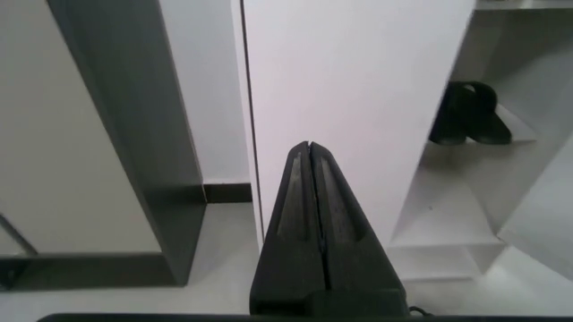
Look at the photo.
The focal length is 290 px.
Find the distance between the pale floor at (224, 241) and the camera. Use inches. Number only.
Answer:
28.9
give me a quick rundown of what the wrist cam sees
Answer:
The gripper's dark jaws point up from the bottom center toward a plain white upright panel. To the right is an open white shelving unit with something black on one shelf, and to the left are a dark grey frame and a pale panel. The floor is pale.
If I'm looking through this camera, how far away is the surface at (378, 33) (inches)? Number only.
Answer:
12.2
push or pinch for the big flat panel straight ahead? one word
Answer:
Push
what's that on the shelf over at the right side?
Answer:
It's a black item with rounded ends, possibly footwear.
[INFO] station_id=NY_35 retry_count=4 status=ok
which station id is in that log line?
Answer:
The station id is NY_35.
